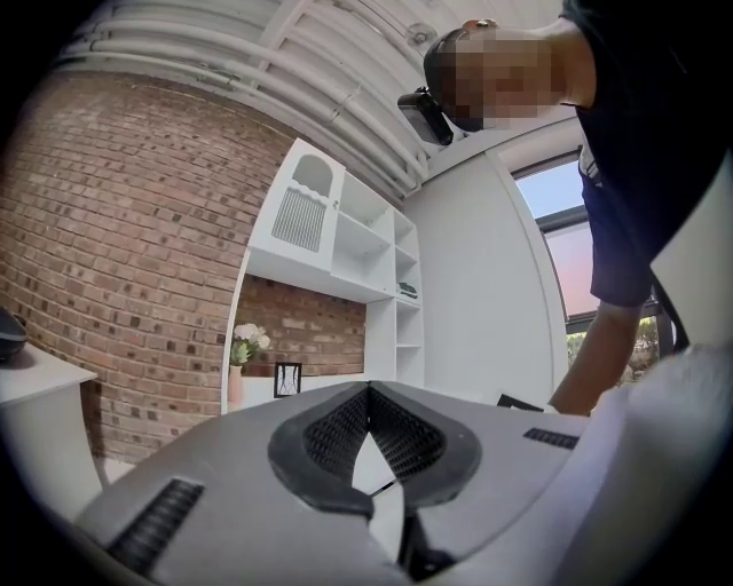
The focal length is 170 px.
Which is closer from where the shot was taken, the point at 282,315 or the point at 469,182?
the point at 282,315

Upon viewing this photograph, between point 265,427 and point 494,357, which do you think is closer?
point 265,427

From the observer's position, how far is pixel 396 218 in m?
1.255

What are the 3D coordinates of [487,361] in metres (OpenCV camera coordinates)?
(0.813, 0.476, 1.007)

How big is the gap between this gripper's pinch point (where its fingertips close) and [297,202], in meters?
0.731

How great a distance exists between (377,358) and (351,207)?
1.033m

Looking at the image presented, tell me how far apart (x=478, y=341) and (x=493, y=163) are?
1688 millimetres

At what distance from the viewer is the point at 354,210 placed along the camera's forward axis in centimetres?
119.1

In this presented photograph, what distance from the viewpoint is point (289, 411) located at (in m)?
0.068

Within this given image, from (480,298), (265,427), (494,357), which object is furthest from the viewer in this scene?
(480,298)

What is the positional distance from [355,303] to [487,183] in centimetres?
162.3

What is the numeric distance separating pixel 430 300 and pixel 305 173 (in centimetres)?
128.6

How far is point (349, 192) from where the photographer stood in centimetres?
104.4

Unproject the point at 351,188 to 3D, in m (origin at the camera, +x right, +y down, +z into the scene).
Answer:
(-0.115, -0.669, 1.009)

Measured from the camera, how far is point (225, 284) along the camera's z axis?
65.6cm

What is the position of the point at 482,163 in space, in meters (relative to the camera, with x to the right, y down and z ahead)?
(1.158, -1.319, 1.326)

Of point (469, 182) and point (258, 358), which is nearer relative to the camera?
point (258, 358)

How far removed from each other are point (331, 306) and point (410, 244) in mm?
798

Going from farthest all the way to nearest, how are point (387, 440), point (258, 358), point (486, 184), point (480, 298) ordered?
point (486, 184)
point (480, 298)
point (258, 358)
point (387, 440)

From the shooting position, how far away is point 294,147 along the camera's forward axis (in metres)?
0.656

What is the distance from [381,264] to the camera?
1074 millimetres

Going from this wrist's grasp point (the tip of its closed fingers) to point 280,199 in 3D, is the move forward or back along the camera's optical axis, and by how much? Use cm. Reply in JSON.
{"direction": "forward", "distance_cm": 46.2}

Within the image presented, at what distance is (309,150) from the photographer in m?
0.719

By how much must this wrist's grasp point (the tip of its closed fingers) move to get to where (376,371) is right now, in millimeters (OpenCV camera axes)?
(33, 403, 828)

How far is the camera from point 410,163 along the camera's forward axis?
4.542 feet

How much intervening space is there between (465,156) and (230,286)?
2286 millimetres

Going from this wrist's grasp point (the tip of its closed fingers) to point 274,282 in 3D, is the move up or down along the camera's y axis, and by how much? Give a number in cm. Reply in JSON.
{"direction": "up", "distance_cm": 10.5}
